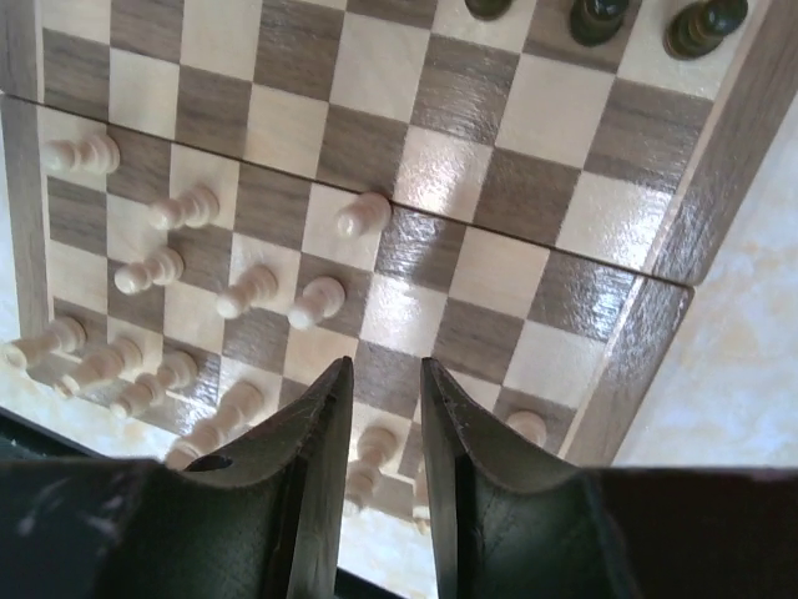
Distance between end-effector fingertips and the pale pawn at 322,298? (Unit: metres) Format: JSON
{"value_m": 0.050}
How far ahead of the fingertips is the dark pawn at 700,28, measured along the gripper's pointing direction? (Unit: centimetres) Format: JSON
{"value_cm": 5.6}
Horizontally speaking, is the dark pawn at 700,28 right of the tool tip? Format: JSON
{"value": true}
